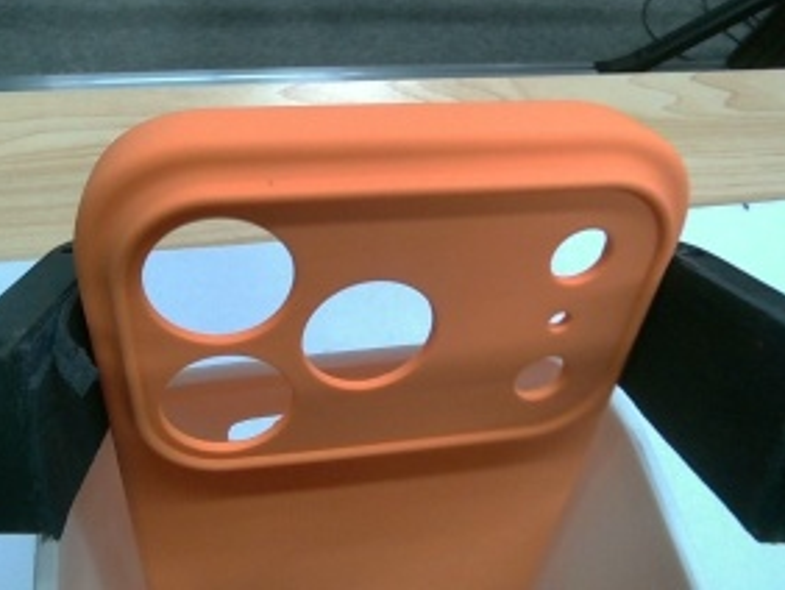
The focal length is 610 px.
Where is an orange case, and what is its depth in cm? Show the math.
Pixel: (399, 488)
Edges: (93, 346), (627, 346)
Span in the image = 627 - 93 = 534 px
Actual span: about 6.8 cm
Depth = focal length * actual span / span in the image = 610 * 6.8 / 534 = 7.8 cm
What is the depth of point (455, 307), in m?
0.072
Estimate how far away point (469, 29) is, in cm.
138.0
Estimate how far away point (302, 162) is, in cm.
6.0
